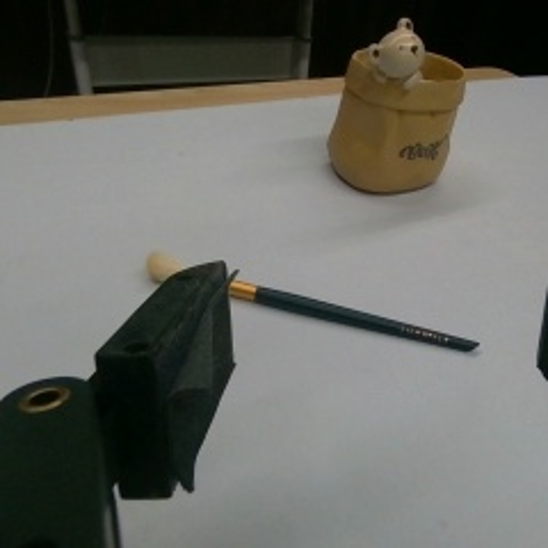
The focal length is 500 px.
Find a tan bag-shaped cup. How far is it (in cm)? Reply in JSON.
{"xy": [393, 122], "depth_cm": 30.9}
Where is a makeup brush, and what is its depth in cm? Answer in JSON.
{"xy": [389, 327], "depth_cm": 23.9}
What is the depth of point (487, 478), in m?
0.19
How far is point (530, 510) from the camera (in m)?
0.18
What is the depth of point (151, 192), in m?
0.31
